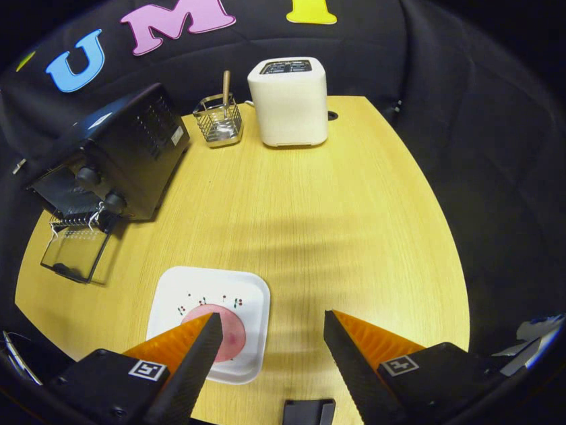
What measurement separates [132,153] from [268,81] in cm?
24.0

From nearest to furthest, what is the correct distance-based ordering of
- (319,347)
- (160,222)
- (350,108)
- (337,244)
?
1. (319,347)
2. (337,244)
3. (160,222)
4. (350,108)

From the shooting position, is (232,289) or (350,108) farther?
(350,108)

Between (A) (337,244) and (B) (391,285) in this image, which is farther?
(A) (337,244)

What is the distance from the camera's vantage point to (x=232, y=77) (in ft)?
1.931

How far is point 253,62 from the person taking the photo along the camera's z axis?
54.5 centimetres

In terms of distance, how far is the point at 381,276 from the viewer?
9.20 inches

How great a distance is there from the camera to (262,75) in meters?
0.284

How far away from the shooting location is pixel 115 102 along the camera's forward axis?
0.286m

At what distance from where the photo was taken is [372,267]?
242 mm

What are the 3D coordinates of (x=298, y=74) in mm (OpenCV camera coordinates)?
(25, -241, 272)

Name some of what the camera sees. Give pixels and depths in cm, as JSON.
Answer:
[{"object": "white square plate", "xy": [194, 292], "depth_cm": 24.5}, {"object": "wooden table", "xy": [322, 211], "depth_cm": 30.1}]

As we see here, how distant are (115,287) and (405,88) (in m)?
1.095

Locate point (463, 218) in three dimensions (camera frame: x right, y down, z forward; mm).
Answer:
(620, 10, 567)

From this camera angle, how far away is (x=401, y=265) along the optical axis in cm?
23.8

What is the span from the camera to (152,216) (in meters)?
0.339

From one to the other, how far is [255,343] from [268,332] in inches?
0.79

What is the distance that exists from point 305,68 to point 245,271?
37.4 cm
